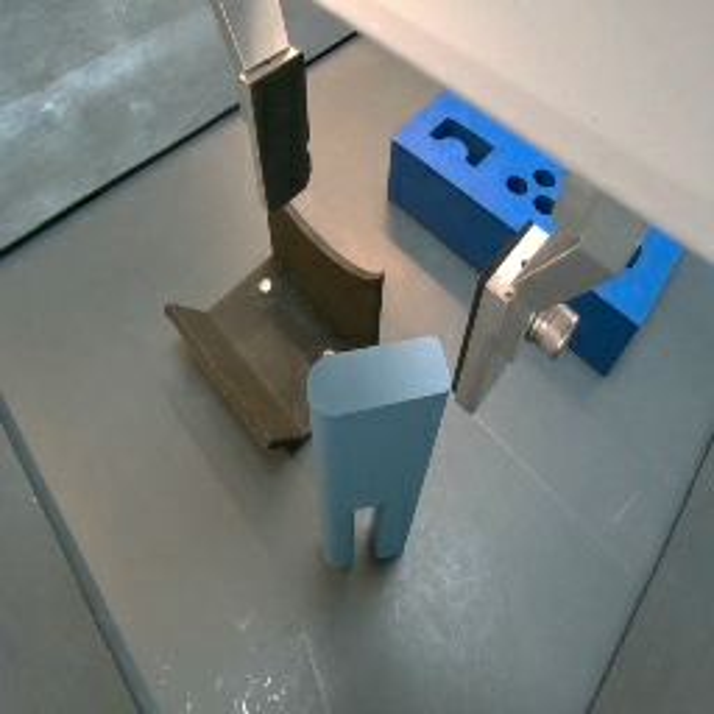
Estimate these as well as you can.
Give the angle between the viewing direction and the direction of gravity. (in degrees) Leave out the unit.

35

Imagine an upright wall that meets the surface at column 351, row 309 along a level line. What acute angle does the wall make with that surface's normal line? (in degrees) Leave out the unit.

88

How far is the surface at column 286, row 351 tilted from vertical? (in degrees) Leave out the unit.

90

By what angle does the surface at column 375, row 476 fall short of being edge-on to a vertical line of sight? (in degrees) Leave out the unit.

1

